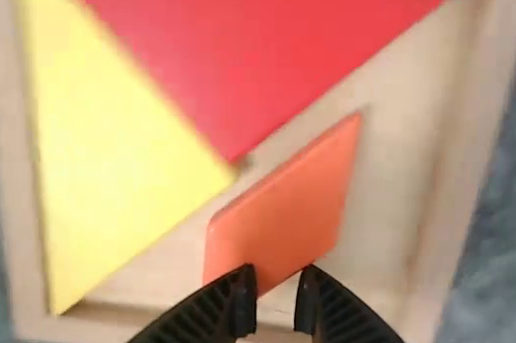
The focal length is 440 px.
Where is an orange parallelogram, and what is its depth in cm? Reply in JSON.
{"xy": [285, 210], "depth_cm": 11.7}
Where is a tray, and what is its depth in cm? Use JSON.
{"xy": [474, 170], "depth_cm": 11.9}
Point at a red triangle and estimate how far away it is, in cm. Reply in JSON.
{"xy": [256, 42], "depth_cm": 10.2}
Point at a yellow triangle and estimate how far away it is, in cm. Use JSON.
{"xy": [108, 160], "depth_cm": 11.5}
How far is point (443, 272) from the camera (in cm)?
13.1
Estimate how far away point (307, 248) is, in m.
0.121
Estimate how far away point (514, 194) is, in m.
0.122
